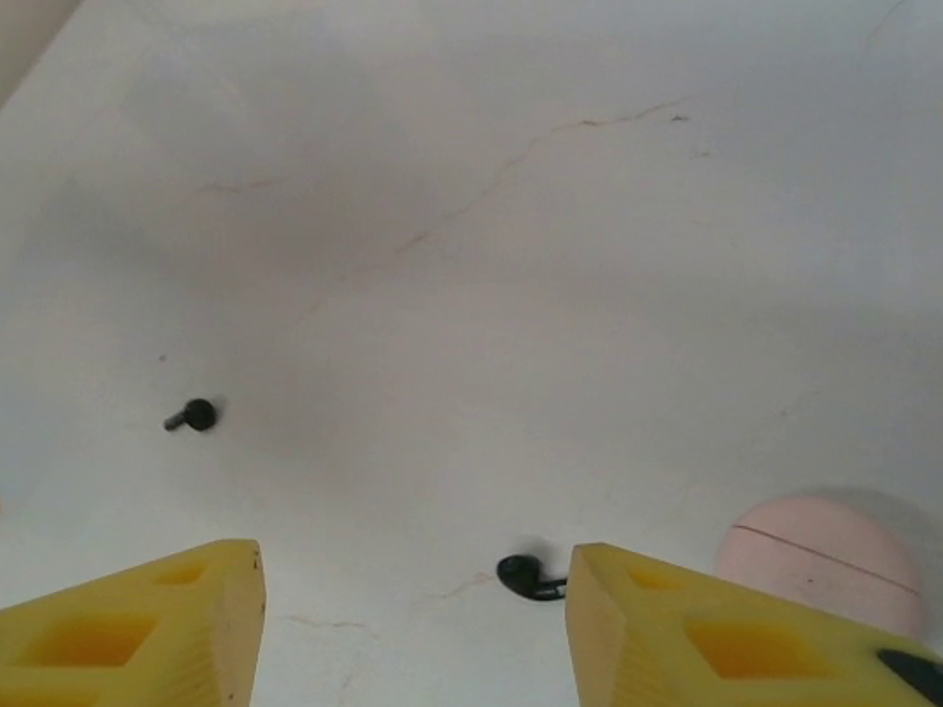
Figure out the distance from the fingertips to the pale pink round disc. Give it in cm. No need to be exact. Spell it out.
Fifteen centimetres.
